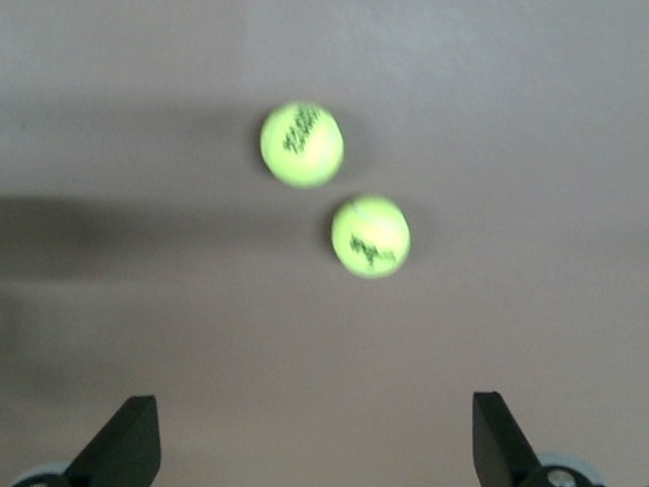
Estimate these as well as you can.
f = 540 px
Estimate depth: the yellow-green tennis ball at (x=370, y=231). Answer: 44.5 cm
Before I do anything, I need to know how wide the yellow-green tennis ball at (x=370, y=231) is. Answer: 6.6 cm
